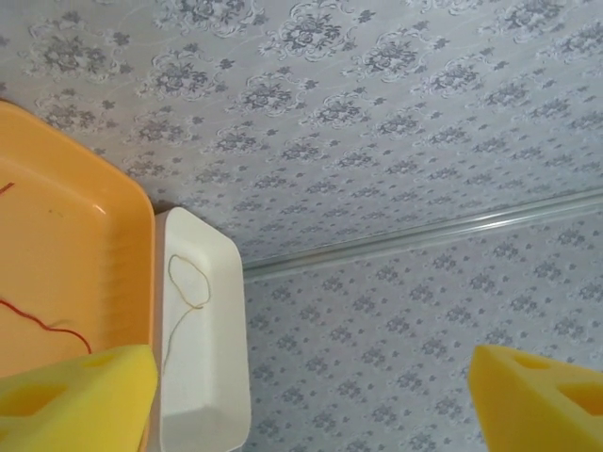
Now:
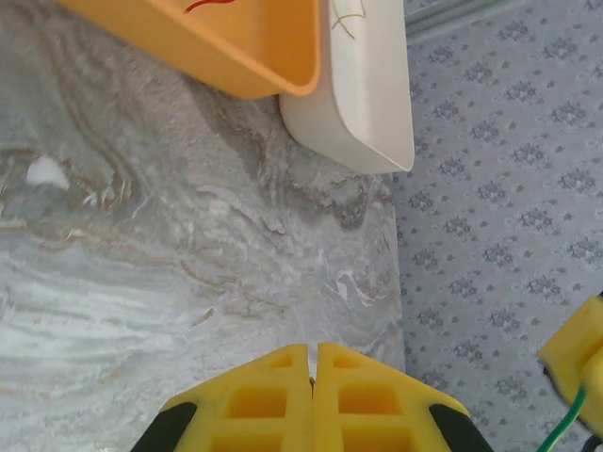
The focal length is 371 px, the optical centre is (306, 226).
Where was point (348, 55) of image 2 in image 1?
[195, 328]
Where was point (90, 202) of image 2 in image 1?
out of view
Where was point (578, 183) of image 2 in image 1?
[385, 417]
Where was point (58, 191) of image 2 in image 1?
out of view
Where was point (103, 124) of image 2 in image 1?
out of view
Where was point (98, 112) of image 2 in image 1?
out of view
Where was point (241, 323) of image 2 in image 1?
out of view
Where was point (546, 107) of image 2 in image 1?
[359, 350]
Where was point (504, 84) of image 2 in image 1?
[329, 326]
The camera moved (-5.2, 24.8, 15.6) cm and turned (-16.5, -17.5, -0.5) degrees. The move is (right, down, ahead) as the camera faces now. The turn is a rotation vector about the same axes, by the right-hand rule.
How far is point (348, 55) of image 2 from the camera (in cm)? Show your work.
Same point in image 1: (195, 328)
Lens distortion: small
Without the rotation = (195, 328) rotated by (16.5, 17.5, 0.5) degrees = (314, 216)
Disparity in y = 216 − 55 = 161 px
Pixels from centre = 216 − 226 = -10 px
Depth = (focal length × move down − pixels from centre × move ahead) / disparity = (371 × 24.8 − (-10) × 15.6) / 161 = (9200.8 − (-156)) / 161 = 9356.8 / 161 = 58.1 cm
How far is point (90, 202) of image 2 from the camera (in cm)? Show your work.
Same point in image 1: out of view, so can't triangulate
Depth by eye ≈ 22.7 cm
